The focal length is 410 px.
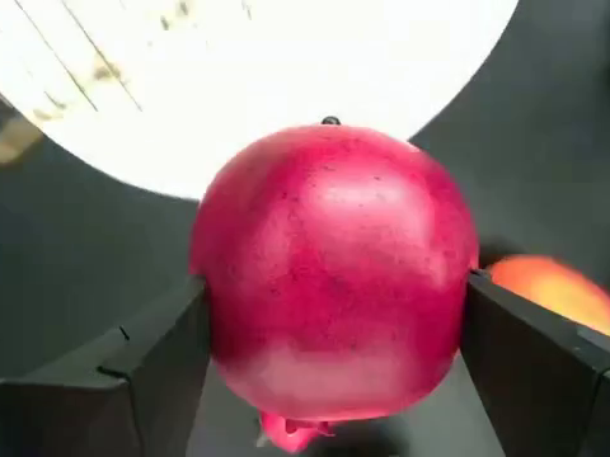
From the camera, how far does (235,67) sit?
251mm

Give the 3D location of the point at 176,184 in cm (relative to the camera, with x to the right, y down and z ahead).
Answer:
(-8.1, -2.8, 26.1)

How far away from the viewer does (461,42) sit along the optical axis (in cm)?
23.4

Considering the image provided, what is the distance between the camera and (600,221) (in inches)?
9.43

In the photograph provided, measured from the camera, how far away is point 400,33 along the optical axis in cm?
23.8

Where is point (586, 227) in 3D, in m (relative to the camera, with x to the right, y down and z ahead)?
(0.165, 0.000, 0.241)

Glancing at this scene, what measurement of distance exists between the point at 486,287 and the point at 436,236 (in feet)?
0.063

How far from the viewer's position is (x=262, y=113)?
0.251 m

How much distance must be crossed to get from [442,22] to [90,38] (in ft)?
0.712

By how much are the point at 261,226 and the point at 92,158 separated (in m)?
0.227

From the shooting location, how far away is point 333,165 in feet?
0.285

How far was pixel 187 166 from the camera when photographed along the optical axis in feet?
0.851

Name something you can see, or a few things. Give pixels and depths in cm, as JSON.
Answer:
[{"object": "red apple", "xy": [333, 274], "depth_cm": 8.3}]

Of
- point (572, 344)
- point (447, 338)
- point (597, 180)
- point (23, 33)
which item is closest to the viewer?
point (572, 344)

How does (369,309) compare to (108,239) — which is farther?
(108,239)

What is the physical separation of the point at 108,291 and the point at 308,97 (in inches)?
7.16

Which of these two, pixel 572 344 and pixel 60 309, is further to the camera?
pixel 60 309

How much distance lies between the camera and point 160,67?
0.842 feet
